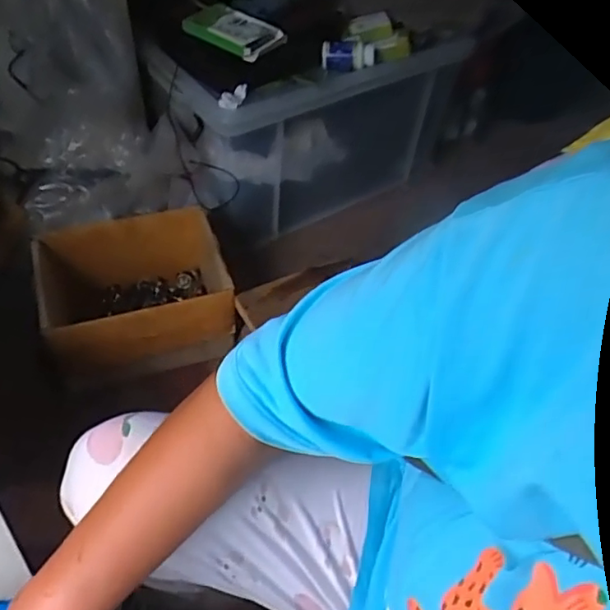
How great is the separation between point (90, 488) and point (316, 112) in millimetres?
862

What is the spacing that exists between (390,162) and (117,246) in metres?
0.668

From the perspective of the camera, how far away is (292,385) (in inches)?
15.44

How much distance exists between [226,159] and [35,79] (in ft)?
1.348

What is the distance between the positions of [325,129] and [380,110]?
0.127 meters

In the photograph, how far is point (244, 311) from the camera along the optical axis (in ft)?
3.038

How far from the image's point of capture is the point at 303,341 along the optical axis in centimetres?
37.6

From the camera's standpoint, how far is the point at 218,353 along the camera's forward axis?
1109 millimetres

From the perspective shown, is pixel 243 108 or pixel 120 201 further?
pixel 120 201

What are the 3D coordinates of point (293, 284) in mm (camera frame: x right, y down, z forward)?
(-18, -34, 943)

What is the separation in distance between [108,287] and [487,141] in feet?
3.473

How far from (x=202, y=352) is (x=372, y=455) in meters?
0.721

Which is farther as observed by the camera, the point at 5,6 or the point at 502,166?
the point at 502,166

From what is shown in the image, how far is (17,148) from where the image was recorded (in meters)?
1.211

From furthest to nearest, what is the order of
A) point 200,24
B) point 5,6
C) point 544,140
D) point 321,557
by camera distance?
1. point 544,140
2. point 5,6
3. point 200,24
4. point 321,557

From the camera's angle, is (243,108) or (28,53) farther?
(28,53)

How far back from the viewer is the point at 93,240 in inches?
43.15

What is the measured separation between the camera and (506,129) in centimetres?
157.3

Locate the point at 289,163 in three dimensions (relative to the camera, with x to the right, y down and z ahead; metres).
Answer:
(-0.032, -0.296, 1.211)

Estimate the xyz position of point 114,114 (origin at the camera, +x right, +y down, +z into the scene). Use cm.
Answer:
(-36.8, -36.8, 112.2)

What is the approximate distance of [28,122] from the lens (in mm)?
1212

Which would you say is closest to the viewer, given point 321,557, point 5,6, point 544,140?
point 321,557

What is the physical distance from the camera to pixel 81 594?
38.1 cm
